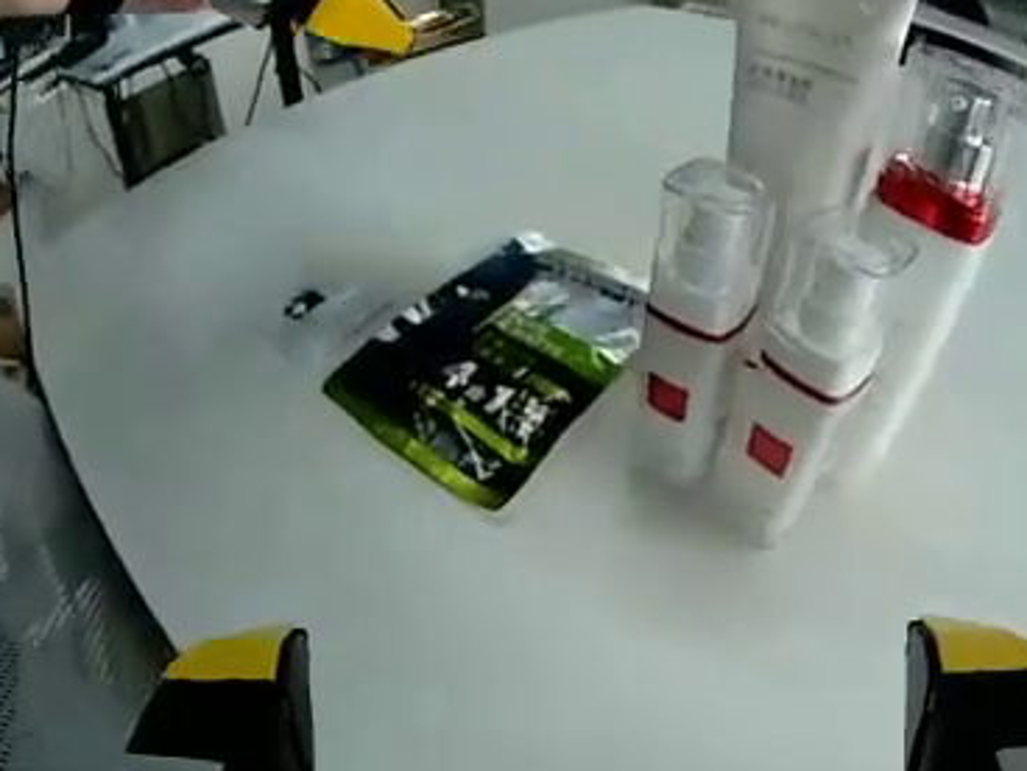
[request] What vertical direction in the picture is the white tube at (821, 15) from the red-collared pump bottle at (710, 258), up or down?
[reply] Up.
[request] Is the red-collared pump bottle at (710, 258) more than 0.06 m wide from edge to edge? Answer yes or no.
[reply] No.
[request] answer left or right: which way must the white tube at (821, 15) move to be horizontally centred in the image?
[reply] Left.
